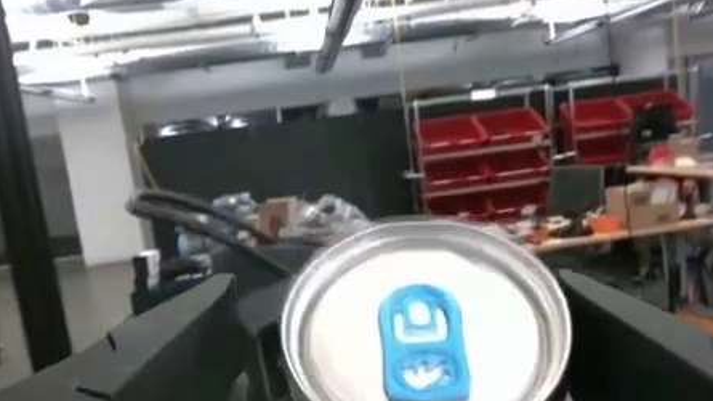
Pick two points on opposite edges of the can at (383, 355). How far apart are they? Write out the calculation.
Real size ≈ 5.2 cm
Edge pixels: (284, 355), (567, 355)
Apparent size = 567 - 284 = 283 px
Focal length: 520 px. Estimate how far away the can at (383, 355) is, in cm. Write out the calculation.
Depth = focal length * real size / apparent size = 520 * 5.2 / 283 = 9.6 cm
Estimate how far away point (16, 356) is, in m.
4.088
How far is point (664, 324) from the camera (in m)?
0.076
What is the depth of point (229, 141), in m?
4.733
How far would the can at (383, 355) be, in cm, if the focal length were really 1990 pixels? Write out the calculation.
Depth = focal length * real size / apparent size = 1990 * 5.2 / 283 = 36.6 cm
